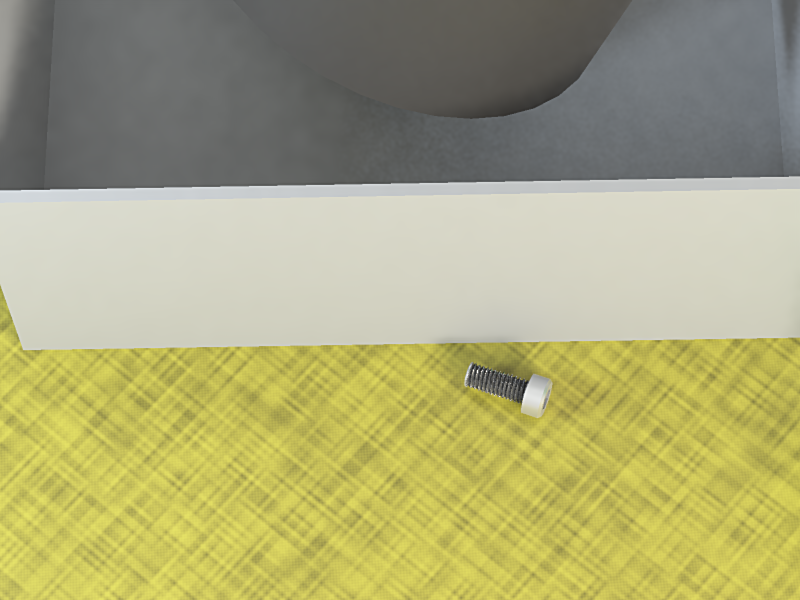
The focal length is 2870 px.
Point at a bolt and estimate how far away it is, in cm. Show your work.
Position in the image: (511, 388)
Endpoints: (467, 373), (548, 399)
Size in the image = sqrt((548 - 467)^2 + (399 - 373)^2) = 85 px
Real size: about 3.3 cm
Distance from the camera = focal length * real size / size in the image = 2870 * 3.3 / 85 = 111.4 cm
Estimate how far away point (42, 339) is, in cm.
109.5
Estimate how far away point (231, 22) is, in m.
1.162
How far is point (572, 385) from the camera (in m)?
1.090
